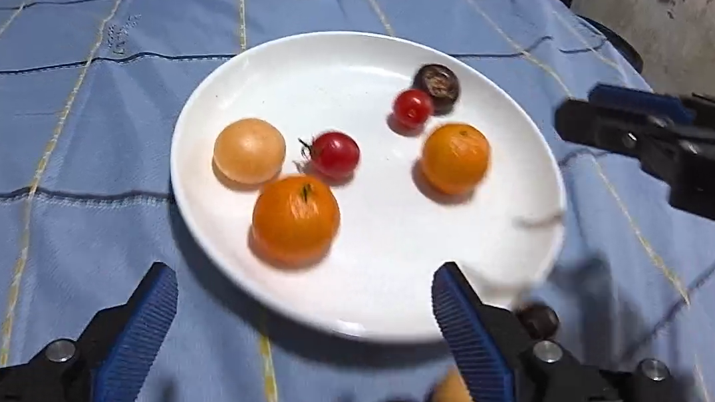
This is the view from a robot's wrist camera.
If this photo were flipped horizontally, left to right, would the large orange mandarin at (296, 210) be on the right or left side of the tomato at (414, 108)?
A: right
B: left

A

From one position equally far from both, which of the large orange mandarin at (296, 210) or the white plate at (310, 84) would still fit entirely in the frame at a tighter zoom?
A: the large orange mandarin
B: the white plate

A

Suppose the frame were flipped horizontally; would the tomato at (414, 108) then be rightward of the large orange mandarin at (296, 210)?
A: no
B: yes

A

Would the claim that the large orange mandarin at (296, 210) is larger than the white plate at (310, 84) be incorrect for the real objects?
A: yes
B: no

A

